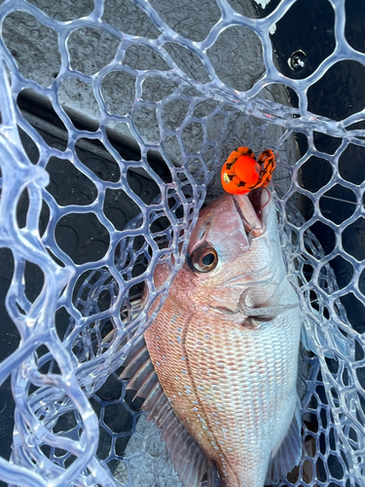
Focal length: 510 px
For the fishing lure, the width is 3.2 centimetres.
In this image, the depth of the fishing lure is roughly 37.6 centimetres.
